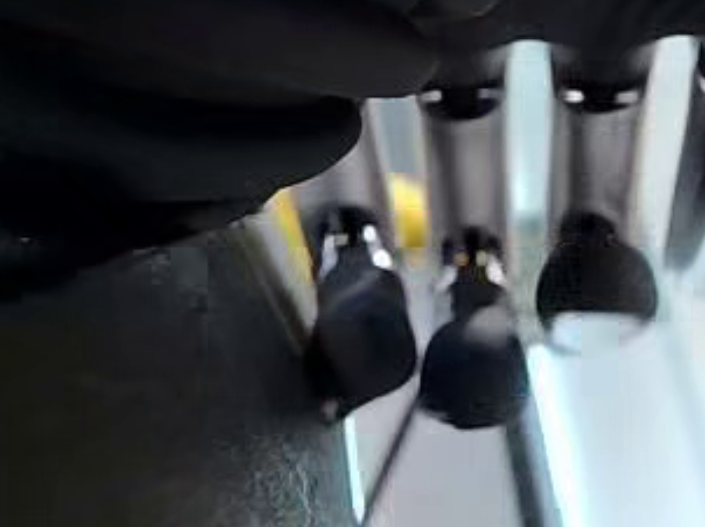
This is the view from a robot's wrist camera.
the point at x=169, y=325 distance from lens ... 71 millimetres.
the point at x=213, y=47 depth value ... 58 millimetres.
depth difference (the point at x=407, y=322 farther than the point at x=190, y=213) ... 34 millimetres.
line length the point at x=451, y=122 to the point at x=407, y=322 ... 32 millimetres.
